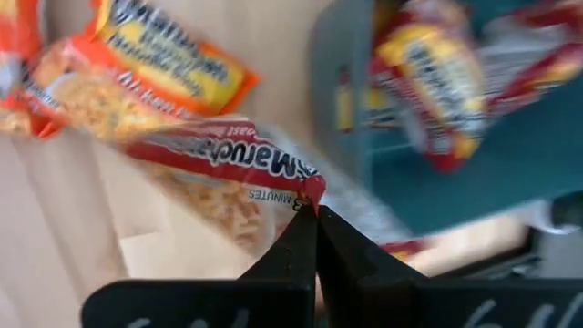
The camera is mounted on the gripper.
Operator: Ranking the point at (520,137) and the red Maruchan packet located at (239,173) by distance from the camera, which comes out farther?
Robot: The point at (520,137)
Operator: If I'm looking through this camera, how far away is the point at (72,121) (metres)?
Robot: 0.186 m
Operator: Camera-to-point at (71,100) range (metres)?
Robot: 0.183 m
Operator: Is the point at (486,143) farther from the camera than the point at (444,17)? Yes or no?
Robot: Yes
